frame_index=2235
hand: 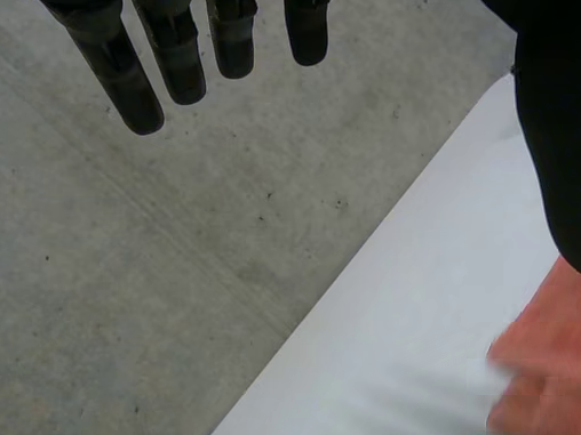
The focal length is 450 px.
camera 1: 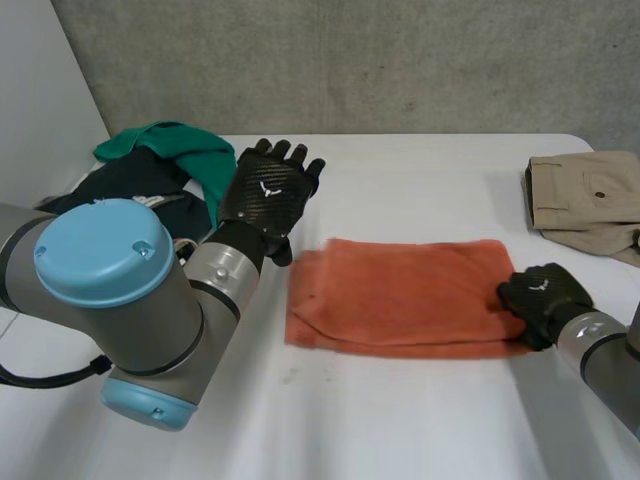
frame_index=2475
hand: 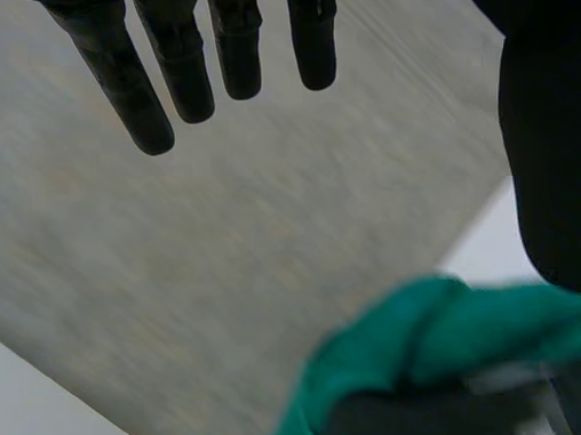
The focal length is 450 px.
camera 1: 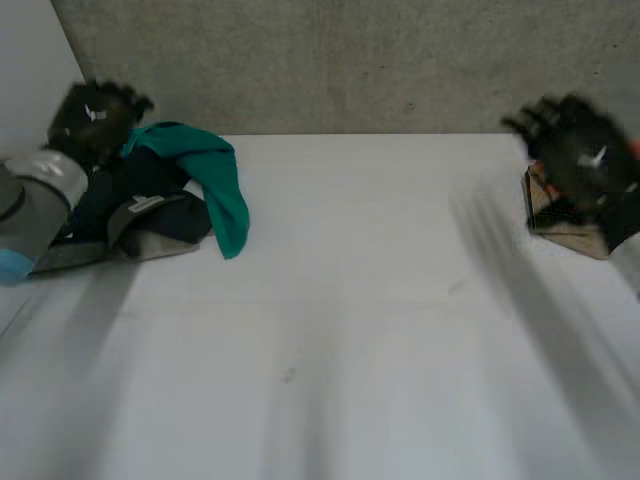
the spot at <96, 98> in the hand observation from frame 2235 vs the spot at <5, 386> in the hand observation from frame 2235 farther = spot at <96, 98> in the hand observation from frame 2235
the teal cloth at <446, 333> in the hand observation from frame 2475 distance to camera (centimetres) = 34
